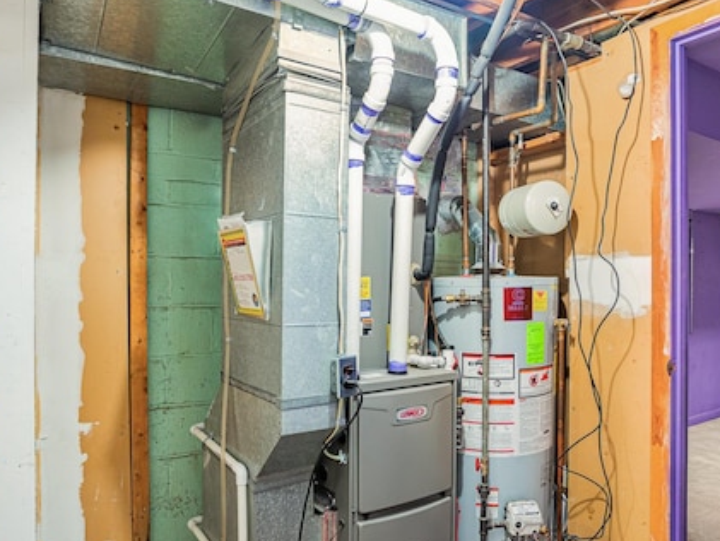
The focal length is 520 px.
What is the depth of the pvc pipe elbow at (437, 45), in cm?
191.4
